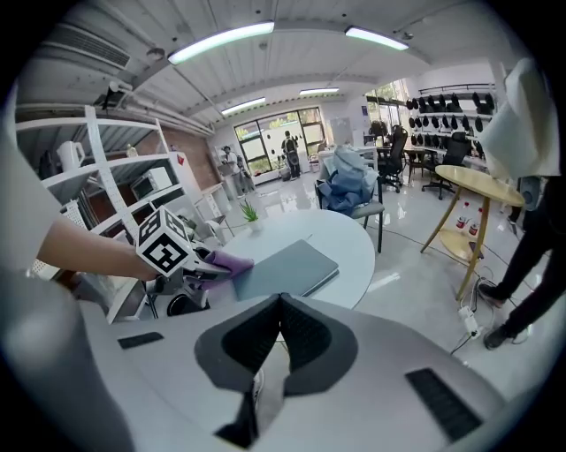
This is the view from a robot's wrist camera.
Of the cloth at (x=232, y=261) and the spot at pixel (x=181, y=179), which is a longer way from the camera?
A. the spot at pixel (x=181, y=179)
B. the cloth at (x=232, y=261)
A. the spot at pixel (x=181, y=179)
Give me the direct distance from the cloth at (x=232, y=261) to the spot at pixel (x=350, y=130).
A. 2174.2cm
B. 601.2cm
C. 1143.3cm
B. 601.2cm
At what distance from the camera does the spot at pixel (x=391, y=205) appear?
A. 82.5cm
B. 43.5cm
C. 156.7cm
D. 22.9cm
C. 156.7cm
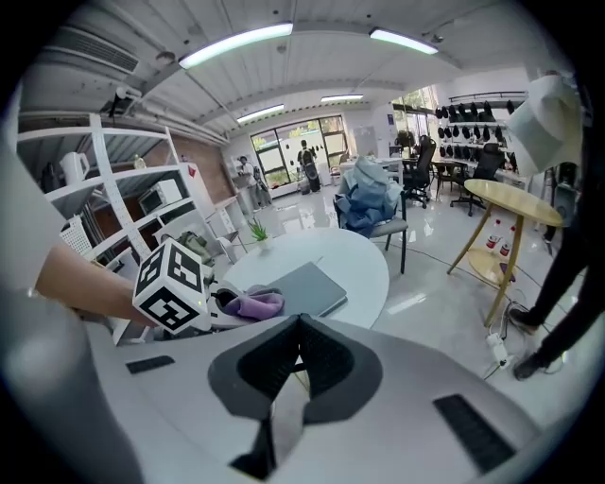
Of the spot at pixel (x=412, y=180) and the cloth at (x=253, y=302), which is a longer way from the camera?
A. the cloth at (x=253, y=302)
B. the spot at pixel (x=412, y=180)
B. the spot at pixel (x=412, y=180)
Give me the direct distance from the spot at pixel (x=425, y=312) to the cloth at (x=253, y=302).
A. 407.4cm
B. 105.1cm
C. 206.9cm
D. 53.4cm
B. 105.1cm
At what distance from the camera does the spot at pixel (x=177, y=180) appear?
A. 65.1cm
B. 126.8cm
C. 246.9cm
B. 126.8cm
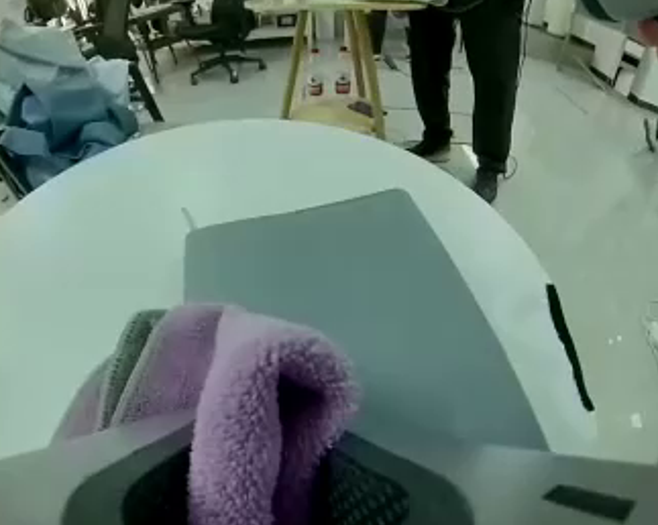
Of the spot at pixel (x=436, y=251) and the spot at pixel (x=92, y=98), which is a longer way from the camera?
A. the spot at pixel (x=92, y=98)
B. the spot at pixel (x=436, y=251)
A. the spot at pixel (x=92, y=98)
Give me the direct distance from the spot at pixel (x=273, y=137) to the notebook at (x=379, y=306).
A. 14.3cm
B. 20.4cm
B. 20.4cm
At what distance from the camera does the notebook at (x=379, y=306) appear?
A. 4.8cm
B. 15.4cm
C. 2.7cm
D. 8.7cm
B. 15.4cm
